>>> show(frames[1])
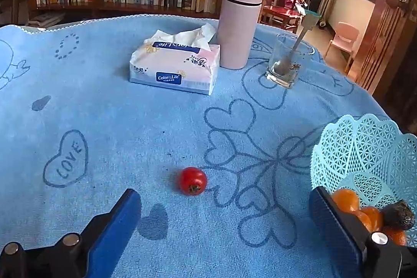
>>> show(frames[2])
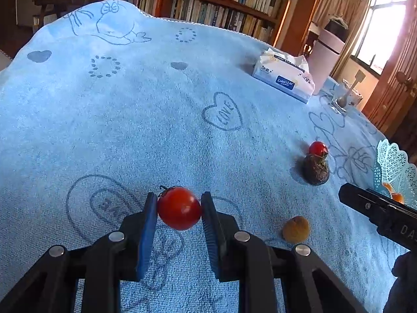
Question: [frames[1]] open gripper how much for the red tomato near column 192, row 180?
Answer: 2.9cm

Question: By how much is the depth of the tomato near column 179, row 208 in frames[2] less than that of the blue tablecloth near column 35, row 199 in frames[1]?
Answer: 6.9cm

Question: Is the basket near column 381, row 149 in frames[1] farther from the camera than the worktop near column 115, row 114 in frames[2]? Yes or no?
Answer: yes

